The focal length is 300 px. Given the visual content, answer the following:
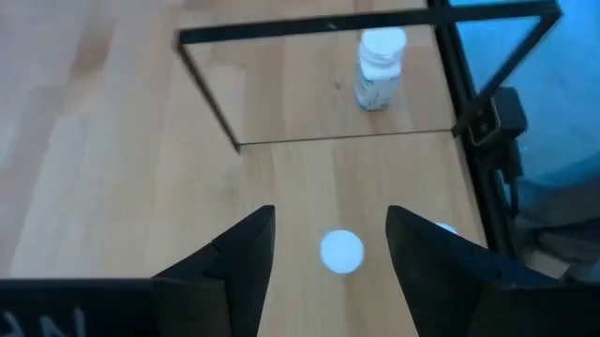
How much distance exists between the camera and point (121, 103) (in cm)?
37.0

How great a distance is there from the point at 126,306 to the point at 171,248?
0.294 m

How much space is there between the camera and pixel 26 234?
31.6cm

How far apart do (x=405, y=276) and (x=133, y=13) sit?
0.502 meters

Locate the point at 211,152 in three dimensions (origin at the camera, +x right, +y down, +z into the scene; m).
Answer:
(-0.102, -0.022, 0.337)

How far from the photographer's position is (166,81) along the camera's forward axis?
377 mm

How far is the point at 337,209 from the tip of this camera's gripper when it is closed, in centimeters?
15.1

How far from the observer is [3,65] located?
40.5 centimetres

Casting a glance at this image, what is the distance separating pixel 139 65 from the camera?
39.0cm

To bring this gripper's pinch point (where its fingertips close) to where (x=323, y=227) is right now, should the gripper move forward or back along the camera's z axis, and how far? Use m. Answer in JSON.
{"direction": "forward", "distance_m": 0.144}

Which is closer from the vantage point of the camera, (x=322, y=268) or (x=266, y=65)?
(x=322, y=268)

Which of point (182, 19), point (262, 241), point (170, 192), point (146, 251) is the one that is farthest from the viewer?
point (182, 19)

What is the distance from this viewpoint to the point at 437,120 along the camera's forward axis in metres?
0.335

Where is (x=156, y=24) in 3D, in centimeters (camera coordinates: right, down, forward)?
(-20.3, -20.3, 41.5)

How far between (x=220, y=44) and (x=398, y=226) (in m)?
0.379

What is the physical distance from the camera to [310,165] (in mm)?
275

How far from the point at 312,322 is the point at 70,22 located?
51.0 cm

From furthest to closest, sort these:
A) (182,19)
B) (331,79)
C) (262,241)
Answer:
(182,19), (331,79), (262,241)

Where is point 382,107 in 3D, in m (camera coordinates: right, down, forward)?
(0.089, -0.071, 0.335)

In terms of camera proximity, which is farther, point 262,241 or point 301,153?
point 301,153

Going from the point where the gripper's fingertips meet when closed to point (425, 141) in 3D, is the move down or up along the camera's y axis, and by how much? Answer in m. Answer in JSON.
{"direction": "up", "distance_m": 0.046}

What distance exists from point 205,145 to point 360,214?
191mm

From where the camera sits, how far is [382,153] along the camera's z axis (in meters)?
0.275

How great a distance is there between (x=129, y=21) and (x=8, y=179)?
251 millimetres

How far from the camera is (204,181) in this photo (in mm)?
326

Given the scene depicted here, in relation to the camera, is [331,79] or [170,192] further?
[331,79]

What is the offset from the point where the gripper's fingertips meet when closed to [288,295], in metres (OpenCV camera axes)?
(-0.021, 0.078, 0.126)
